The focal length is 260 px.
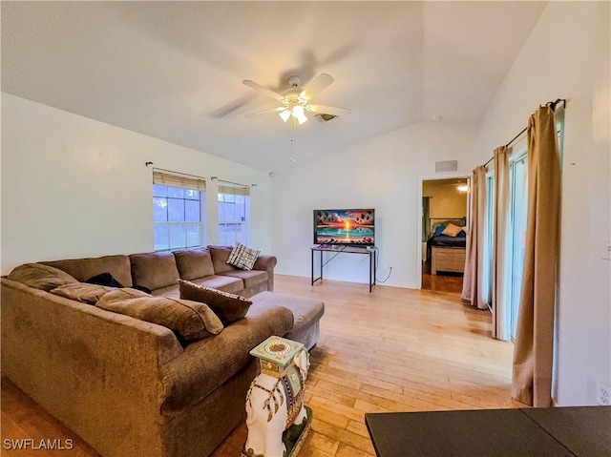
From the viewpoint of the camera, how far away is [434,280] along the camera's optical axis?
17.4ft

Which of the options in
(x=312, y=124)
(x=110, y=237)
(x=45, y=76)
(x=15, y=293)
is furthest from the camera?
(x=312, y=124)

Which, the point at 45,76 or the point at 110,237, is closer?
the point at 45,76

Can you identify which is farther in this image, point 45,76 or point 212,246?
point 212,246

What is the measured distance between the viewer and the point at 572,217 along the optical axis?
5.14 ft

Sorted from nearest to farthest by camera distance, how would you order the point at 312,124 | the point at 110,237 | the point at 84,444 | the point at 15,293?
the point at 84,444 < the point at 15,293 < the point at 110,237 < the point at 312,124

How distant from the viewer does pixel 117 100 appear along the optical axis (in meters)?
2.60

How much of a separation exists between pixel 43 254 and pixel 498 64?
194 inches

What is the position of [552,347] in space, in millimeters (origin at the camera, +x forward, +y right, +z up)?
(1688, 1627, -787)

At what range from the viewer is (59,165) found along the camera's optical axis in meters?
2.61

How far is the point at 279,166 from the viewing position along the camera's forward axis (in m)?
5.61

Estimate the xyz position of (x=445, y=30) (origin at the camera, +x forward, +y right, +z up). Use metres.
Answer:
(2.18, 1.19, 1.69)

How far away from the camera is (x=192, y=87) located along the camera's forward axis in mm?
2629

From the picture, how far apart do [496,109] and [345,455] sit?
3850 mm

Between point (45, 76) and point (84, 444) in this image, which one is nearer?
point (84, 444)

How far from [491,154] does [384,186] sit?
177cm

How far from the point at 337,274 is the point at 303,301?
286cm

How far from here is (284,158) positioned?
5.22 metres

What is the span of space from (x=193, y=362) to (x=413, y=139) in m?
4.76

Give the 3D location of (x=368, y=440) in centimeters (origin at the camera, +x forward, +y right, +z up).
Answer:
(150, 37, -124)

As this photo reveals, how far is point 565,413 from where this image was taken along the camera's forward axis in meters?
0.71

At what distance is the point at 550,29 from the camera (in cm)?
186

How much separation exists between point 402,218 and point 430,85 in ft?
7.36
